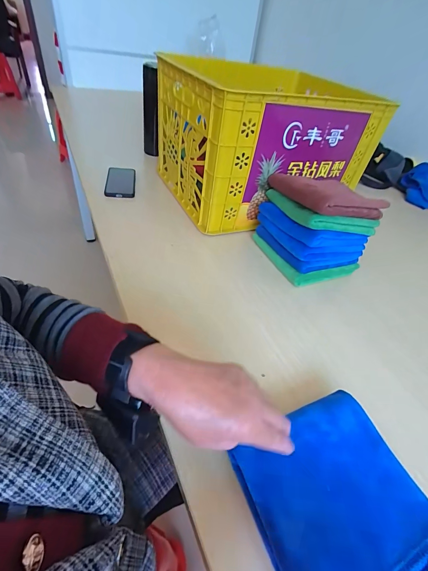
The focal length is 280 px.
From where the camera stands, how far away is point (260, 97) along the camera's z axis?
523 millimetres

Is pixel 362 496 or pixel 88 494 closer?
pixel 88 494

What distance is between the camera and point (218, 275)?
0.629 metres

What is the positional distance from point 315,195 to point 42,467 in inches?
20.73

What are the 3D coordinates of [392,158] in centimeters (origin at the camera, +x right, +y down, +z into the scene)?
(80.9, -57.4, 128.2)

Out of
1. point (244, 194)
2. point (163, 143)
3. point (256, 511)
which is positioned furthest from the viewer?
point (163, 143)

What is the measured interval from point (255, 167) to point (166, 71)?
0.366 metres

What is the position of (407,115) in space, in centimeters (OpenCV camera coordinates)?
(73.0, -64.0, 106.3)

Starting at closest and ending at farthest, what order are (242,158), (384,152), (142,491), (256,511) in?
(256,511), (142,491), (242,158), (384,152)

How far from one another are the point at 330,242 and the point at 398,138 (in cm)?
99.6

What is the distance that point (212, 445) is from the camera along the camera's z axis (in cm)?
24.7

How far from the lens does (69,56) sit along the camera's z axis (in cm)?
167.2

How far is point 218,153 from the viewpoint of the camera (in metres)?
0.559

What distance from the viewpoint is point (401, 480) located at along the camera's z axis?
303mm

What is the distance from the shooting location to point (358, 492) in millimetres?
292

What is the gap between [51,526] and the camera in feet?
0.534

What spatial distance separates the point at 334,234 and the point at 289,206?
4.17 inches

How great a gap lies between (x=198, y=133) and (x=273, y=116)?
164mm

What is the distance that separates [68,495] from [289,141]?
655 mm

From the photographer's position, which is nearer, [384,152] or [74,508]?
[74,508]

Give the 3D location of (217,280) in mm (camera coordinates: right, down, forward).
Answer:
(8, -12, 628)

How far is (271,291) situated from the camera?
57.4cm

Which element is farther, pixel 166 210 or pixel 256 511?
pixel 166 210
